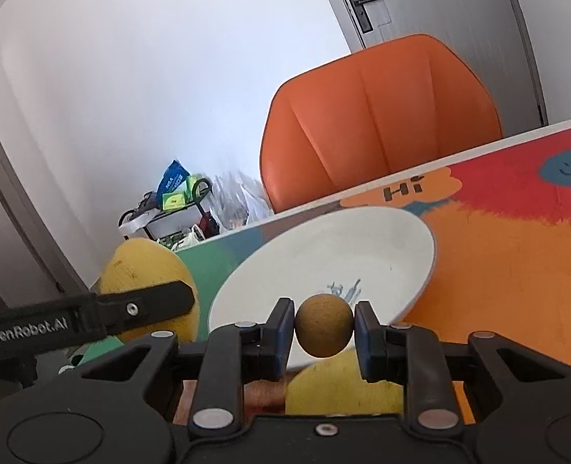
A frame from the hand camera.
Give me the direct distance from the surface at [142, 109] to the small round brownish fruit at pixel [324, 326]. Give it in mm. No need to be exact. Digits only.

2207

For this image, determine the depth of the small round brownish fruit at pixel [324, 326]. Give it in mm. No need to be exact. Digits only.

120

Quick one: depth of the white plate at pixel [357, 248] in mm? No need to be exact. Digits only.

363

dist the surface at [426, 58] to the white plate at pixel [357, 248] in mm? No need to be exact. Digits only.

480

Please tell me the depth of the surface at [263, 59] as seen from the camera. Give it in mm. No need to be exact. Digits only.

1767

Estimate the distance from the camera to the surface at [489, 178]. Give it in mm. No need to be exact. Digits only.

393

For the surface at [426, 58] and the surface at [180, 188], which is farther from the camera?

surface at [180, 188]

